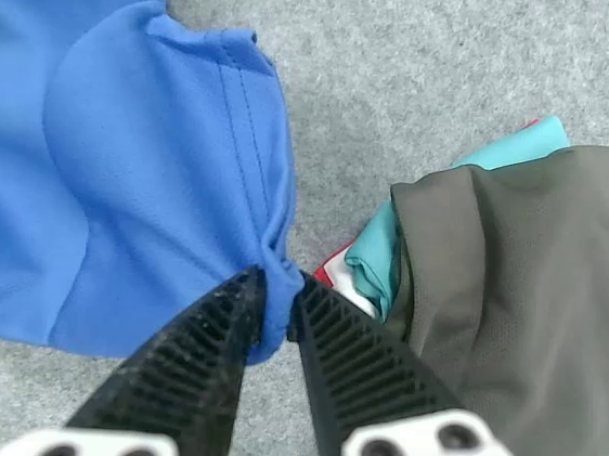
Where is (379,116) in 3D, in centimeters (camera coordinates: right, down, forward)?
(3.8, -5.6, 24.8)

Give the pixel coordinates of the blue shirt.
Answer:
(128, 178)

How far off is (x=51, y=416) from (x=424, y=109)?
23.8 centimetres

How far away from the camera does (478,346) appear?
7.93 inches

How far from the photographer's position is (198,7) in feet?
0.711

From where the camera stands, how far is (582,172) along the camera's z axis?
0.204 metres

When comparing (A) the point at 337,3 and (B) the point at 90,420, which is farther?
(A) the point at 337,3

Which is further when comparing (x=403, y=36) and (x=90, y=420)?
(x=403, y=36)

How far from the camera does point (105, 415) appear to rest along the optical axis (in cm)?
8.3

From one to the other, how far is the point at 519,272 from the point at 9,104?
0.213m

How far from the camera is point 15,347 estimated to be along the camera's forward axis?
22.9 centimetres

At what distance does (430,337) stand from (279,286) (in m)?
0.091

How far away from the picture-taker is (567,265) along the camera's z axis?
20.7cm

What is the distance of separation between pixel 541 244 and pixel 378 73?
11.1 centimetres

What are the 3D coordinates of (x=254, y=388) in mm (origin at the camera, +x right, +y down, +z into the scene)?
(-27, 84, 262)

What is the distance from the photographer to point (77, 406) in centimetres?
24.2

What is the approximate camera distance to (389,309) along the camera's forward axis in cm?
20.3

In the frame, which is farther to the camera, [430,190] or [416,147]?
[416,147]
